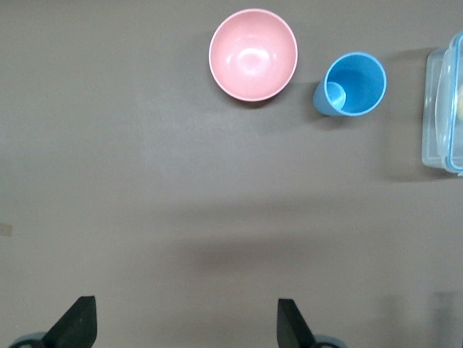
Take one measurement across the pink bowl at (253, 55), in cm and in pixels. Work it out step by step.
Real span ~ 13.6 cm
Edges: (209, 55), (296, 55)
Apparent span = 296 - 209 = 87 px
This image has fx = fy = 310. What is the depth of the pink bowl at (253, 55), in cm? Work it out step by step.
Depth = focal length * real span / apparent span = 310 * 13.6 / 87 = 48.5 cm
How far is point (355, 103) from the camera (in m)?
0.488
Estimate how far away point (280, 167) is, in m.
0.540
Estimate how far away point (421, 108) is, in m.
0.516
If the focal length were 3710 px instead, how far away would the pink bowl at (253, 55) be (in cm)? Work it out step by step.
Depth = focal length * real span / apparent span = 3710 * 13.6 / 87 = 580.0 cm
